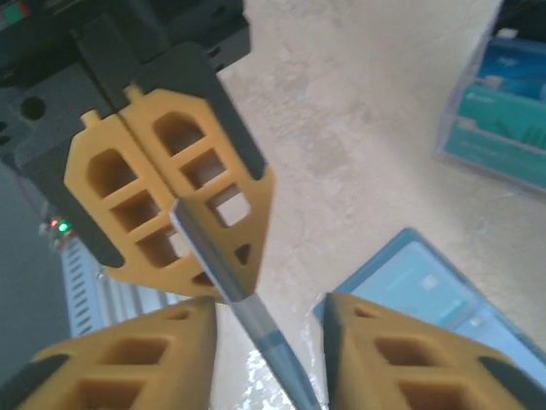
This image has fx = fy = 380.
how much do i slide the jaws over and up or down so they're lined up on the blue credit card at <539, 71>
Answer in a sentence.

The lateral and vertical move bringing the gripper in line with the blue credit card at <539, 71> is 18.9 centimeters to the right and 1.6 centimeters up.

Is the blue credit card at <539, 71> beyond where the jaws end up after a 30 centimeters advance along their pointing direction? Answer yes or no.

No

